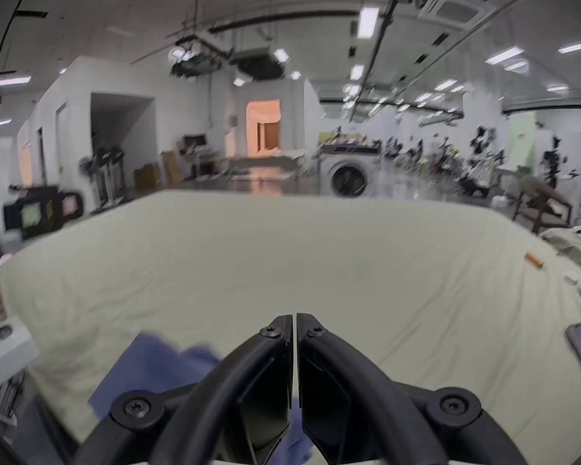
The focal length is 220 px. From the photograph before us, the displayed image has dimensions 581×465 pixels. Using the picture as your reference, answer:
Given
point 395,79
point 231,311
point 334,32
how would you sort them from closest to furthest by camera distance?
point 231,311 < point 334,32 < point 395,79

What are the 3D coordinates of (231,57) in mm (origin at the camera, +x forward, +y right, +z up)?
(4718, -1694, 4775)

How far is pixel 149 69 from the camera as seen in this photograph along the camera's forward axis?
148.42 inches

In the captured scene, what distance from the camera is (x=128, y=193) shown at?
4520mm

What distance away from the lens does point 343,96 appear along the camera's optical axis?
7.08 meters

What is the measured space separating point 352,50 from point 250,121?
197.92 inches

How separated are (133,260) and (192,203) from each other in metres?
0.57

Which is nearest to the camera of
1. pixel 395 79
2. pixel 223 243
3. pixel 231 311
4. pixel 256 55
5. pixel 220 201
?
pixel 231 311

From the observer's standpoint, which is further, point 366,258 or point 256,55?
point 256,55

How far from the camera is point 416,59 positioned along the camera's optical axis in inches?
234.61

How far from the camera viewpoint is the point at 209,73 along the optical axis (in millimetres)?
5540

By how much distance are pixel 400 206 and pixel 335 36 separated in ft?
28.97

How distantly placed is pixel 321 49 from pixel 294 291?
962.3cm

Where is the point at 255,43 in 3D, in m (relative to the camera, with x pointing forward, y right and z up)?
(6.409, -1.452, 7.217)

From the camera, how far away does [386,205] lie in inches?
36.83

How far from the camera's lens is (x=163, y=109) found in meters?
4.63

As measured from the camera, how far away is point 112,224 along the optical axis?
0.73 m

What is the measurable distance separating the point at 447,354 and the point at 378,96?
8950 mm

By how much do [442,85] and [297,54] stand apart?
5.82m

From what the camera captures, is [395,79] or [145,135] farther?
[395,79]

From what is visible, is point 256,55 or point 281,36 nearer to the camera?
point 256,55

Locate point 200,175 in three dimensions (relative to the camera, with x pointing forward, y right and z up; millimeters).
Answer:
(5896, -2605, 1600)

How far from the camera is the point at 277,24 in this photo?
17.202 ft
